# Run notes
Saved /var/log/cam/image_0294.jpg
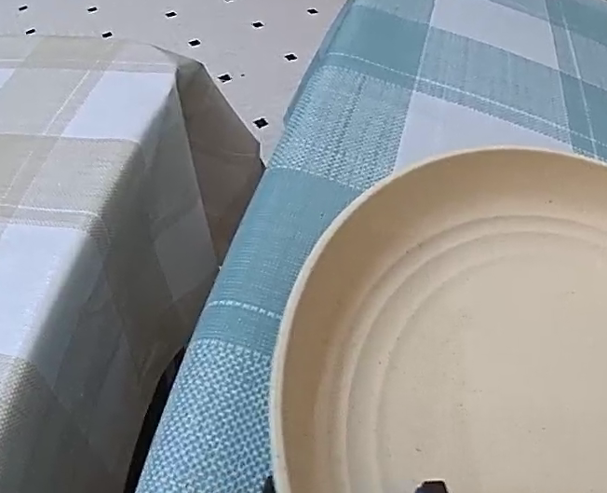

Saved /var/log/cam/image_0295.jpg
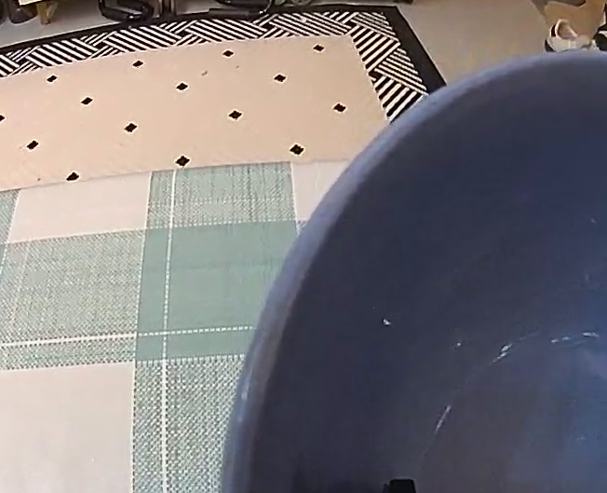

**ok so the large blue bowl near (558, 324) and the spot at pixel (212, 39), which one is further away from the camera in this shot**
The spot at pixel (212, 39).

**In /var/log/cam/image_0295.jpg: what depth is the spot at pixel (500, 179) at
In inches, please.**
4.8 inches.

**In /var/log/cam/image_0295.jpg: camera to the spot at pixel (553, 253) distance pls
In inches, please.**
5.6 inches.

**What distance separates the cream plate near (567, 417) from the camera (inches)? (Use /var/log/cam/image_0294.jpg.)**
6.2 inches.

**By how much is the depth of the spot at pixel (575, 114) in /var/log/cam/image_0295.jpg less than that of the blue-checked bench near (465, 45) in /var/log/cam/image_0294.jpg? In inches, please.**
8.1 inches.

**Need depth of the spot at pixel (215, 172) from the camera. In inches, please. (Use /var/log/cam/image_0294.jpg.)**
21.1 inches.

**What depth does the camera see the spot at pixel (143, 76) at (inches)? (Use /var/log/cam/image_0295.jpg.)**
53.7 inches.

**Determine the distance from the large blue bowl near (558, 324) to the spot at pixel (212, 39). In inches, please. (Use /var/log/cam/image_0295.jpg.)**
59.3 inches.

